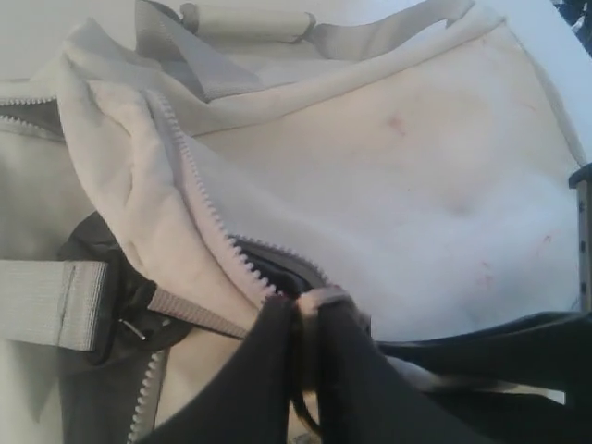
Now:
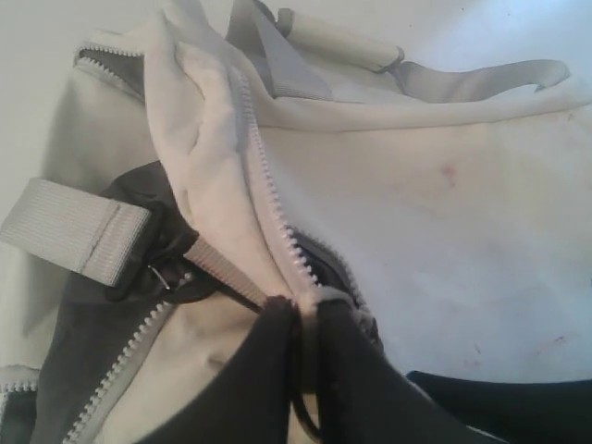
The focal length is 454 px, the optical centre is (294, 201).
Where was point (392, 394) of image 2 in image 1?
on the gripper
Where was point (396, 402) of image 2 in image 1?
on the gripper
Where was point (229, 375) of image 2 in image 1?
on the gripper
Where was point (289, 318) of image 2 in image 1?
on the gripper
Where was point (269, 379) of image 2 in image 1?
on the gripper
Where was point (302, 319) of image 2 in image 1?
on the gripper
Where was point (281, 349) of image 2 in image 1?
on the gripper
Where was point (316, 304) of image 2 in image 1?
on the gripper
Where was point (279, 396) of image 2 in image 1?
on the gripper
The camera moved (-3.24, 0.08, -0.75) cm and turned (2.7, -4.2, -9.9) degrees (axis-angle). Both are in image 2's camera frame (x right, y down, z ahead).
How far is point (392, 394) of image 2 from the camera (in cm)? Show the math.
In image 1: it moves with the camera, so can't triangulate
Depth by eye ≈ 7.3 cm
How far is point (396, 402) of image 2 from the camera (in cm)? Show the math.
In image 1: it moves with the camera, so can't triangulate
Depth by eye ≈ 7.0 cm
